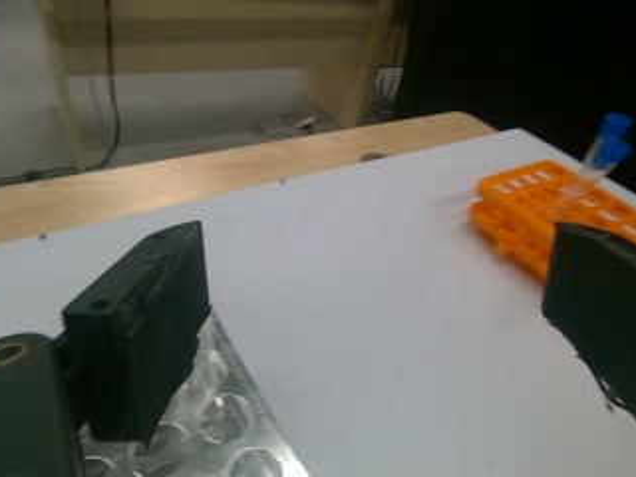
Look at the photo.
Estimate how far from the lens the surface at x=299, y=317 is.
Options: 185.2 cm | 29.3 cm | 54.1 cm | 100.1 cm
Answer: 29.3 cm
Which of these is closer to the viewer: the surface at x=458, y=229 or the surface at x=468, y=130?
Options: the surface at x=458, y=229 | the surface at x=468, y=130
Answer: the surface at x=458, y=229
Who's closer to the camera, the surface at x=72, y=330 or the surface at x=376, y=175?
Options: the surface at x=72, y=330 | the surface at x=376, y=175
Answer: the surface at x=72, y=330
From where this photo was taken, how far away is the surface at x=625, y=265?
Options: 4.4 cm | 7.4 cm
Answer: 7.4 cm
